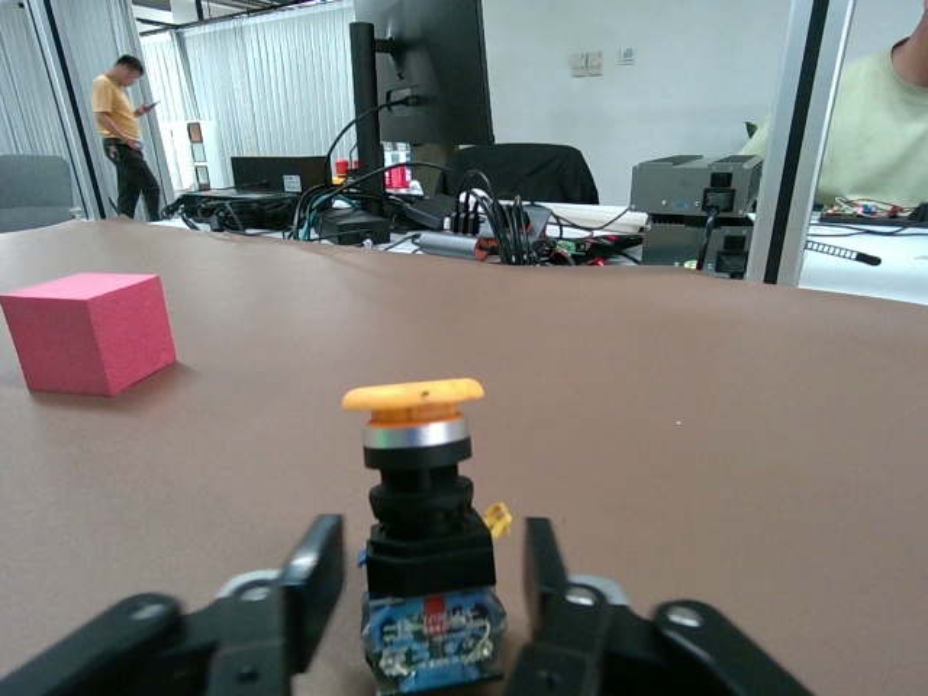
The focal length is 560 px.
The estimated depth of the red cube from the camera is 31.0 centimeters.
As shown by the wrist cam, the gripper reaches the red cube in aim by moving up.
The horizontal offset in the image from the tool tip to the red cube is 19.9 centimeters to the left.
